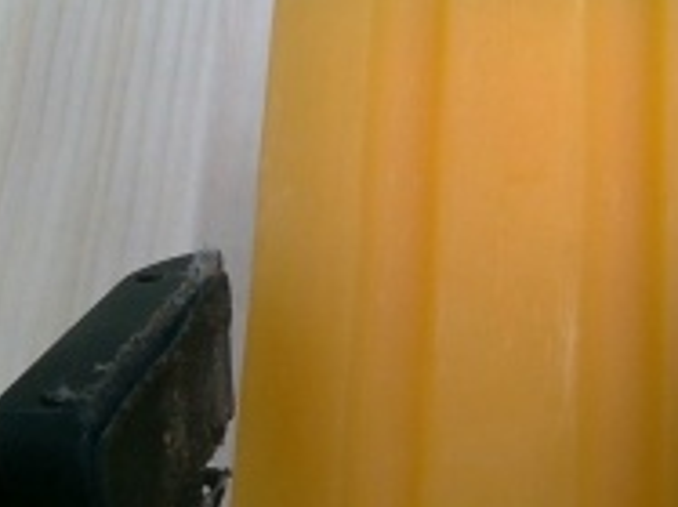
> Which object has the greater depth, the orange block at <505, 306> or the point at <106, 429>?
the orange block at <505, 306>
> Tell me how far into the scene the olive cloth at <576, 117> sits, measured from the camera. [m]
not in the image
